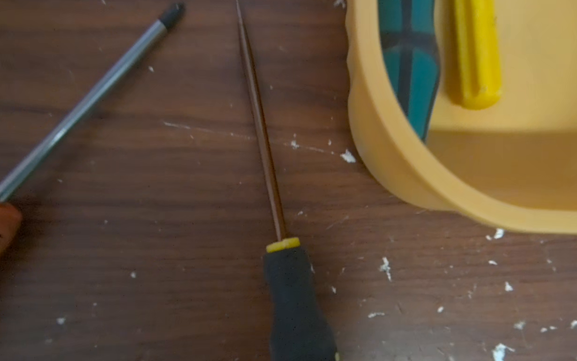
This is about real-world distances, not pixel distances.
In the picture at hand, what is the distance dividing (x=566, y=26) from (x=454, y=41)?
0.065 m

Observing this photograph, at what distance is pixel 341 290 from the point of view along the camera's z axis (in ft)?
0.442

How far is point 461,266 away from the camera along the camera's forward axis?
0.137 m

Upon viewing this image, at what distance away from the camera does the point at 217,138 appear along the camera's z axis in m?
0.142

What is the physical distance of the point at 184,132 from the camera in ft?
0.468

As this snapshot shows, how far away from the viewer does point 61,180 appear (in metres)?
0.139

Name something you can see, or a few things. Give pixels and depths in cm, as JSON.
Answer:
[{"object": "black-and-yellow screwdriver", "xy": [307, 358], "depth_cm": 10.5}]

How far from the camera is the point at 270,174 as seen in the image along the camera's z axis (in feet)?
0.454

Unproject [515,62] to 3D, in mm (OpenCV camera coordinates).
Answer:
(113, -54, 148)

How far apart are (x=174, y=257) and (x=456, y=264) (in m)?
0.125

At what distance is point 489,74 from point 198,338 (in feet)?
0.524

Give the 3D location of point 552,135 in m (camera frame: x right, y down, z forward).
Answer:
(0.131, -0.021, 0.143)

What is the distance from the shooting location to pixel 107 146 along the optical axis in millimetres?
141

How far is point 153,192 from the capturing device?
5.48 inches

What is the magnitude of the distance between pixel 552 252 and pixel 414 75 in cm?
11.2
